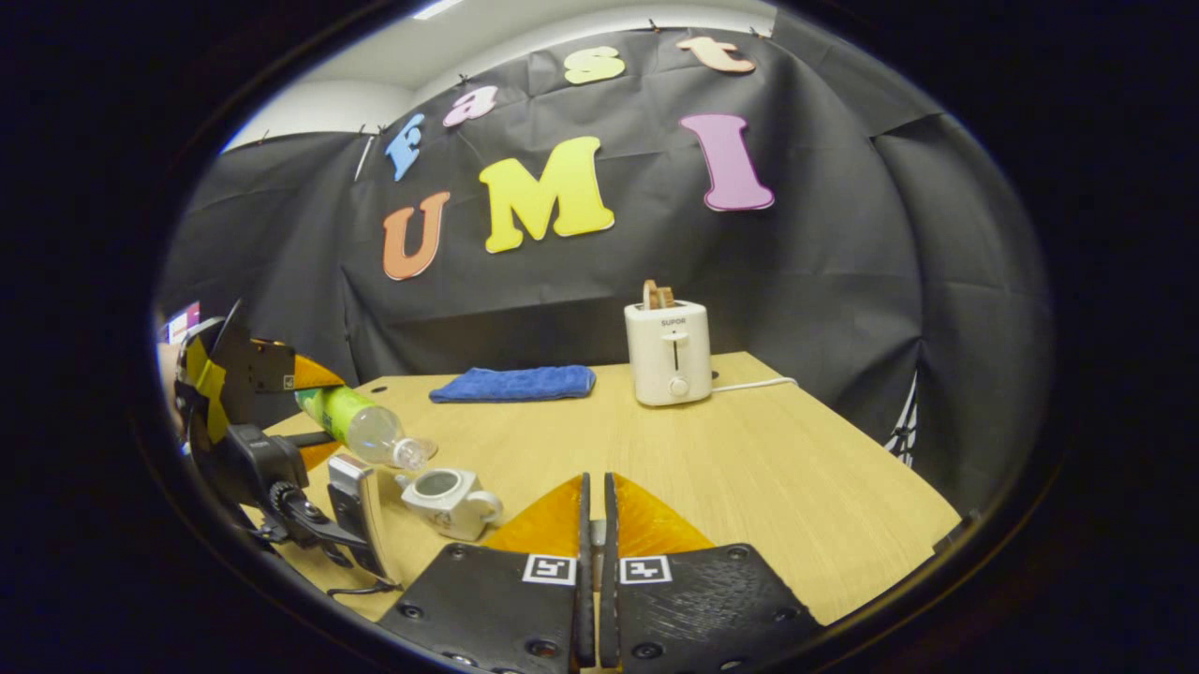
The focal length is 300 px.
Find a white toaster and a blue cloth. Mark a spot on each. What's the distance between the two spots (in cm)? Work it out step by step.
White toaster: at (668, 330), depth ≈ 42.1 cm
Blue cloth: at (543, 382), depth ≈ 58.1 cm
Offset in the image plane ≈ 23.7 cm
Depth offset = 58.1 - 42.1 = 16.0 cm
Distance = √(offset in the image plane² + depth offset²) = √(23.7² + 16.0²) = 28.6 cm
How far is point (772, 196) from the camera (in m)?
0.49
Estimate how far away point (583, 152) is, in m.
0.60
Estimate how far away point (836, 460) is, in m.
0.22
